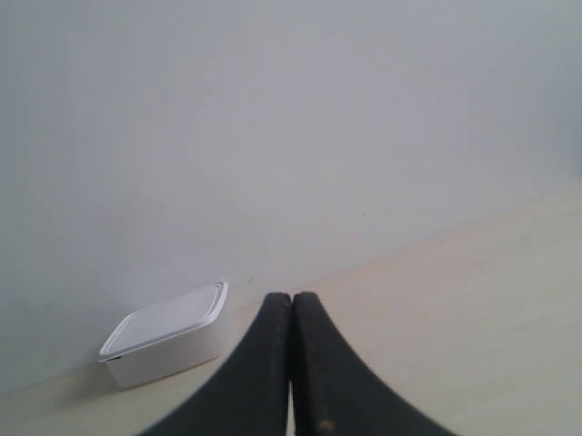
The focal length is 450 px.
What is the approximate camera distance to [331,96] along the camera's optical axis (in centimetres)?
63.6

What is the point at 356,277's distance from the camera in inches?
27.94

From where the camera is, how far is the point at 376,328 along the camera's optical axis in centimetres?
56.3

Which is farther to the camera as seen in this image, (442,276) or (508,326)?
(442,276)

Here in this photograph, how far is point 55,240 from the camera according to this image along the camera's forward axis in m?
0.687

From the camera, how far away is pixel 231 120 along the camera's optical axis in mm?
640

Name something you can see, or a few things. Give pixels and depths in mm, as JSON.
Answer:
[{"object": "pale wood-grain table", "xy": [473, 309], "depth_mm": 526}, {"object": "white container", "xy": [166, 331], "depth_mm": 629}]

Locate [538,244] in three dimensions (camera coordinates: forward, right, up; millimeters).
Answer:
(605, 333, -58)

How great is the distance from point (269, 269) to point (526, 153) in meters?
0.430

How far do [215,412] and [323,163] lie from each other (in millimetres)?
611

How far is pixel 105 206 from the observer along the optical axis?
674 mm

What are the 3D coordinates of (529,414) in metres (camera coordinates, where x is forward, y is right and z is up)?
(0.369, 0.196, -0.174)

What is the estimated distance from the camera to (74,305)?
28.49 inches

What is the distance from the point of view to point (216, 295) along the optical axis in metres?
0.684

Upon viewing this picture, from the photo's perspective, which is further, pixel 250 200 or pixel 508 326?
pixel 250 200

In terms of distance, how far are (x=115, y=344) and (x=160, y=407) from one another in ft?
0.418

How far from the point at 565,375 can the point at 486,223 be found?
354 millimetres
